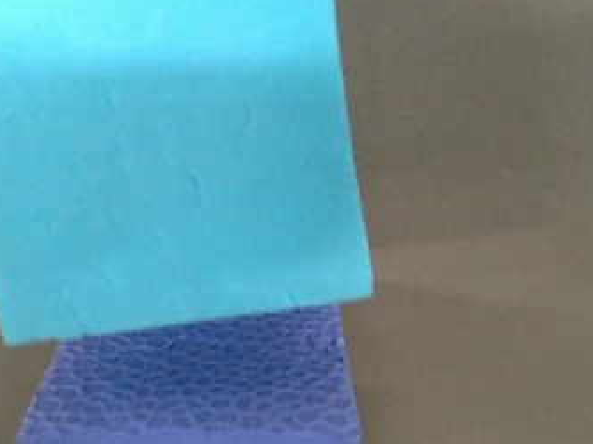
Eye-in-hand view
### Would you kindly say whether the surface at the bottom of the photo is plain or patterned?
It is patterned, with a network of small, irregular cell-like shapes.

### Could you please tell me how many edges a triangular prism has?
A triangular prism has nine edges.

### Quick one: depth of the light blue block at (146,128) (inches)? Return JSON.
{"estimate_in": 3.7}

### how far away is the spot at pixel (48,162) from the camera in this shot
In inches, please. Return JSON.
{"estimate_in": 3.8}

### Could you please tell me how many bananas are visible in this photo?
There are no bananas visible in this photo.

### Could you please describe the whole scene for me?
A flat-faced, light blue object fills much of the upper left of this slightly blurry close-up. Below it, a purple-blue piece with a textured surface extends to the bottom edge. The background is a plain grey-brown surface with soft shadows.

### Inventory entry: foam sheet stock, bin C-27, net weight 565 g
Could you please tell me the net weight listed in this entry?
565 g

